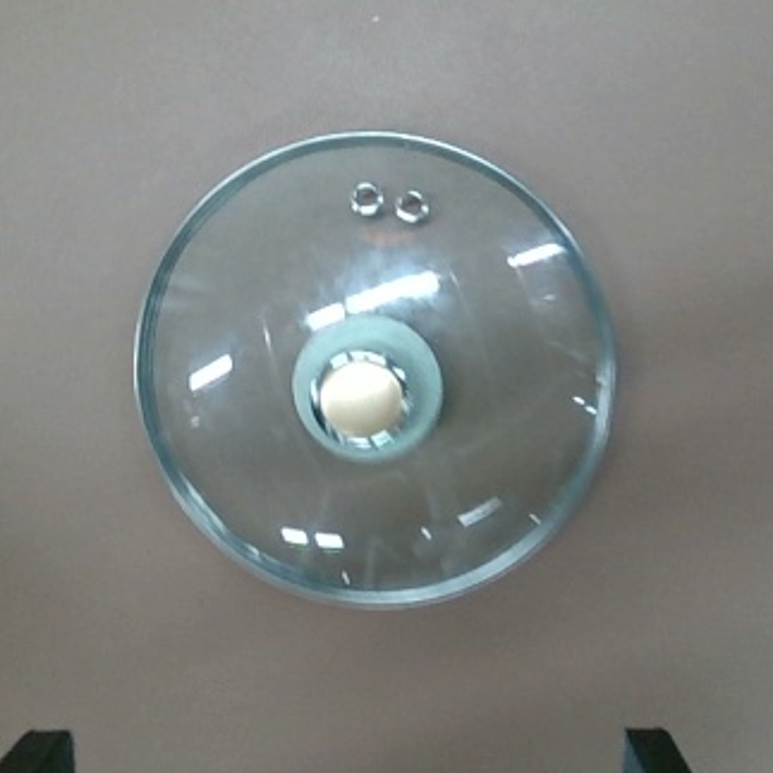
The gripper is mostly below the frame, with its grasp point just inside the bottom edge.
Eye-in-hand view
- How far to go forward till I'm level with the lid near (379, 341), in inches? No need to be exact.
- The fingertips would come level with the lid near (379, 341) after a forward move of 11 inches.
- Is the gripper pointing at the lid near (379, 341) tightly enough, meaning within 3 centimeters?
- no
